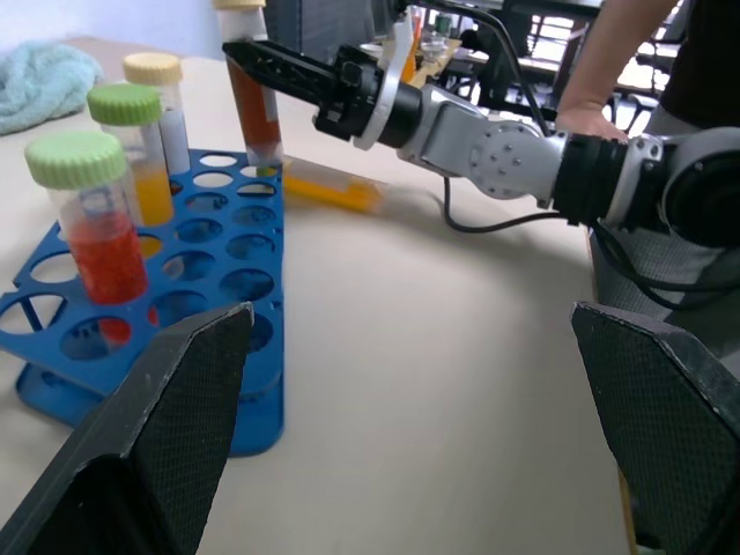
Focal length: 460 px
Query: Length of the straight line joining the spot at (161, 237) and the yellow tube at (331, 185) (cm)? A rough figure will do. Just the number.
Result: 16
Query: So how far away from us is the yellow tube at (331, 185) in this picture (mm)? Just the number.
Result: 386
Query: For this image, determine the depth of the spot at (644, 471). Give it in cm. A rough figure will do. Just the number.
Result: 8
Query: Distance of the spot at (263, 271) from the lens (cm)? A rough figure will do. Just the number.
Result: 25
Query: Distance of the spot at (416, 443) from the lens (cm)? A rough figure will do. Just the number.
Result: 22
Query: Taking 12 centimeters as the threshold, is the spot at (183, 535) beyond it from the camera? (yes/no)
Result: No.
